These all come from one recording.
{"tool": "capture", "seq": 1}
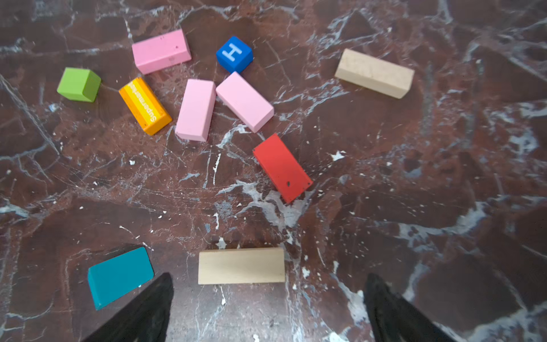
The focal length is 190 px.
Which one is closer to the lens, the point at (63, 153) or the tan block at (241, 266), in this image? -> tan block at (241, 266)
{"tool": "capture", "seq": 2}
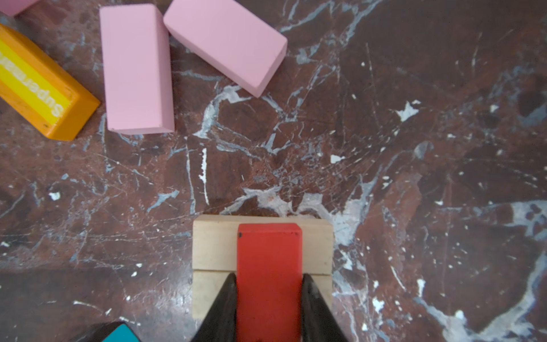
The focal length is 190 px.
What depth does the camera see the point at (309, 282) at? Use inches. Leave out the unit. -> 3.4
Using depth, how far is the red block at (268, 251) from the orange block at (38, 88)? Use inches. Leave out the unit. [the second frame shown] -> 5.6
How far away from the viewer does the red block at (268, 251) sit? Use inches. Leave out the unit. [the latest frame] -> 3.4
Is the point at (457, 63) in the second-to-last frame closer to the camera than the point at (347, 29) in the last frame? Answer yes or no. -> No
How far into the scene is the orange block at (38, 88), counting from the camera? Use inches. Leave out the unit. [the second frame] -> 4.0
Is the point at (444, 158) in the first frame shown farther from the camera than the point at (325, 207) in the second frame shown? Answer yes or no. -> Yes
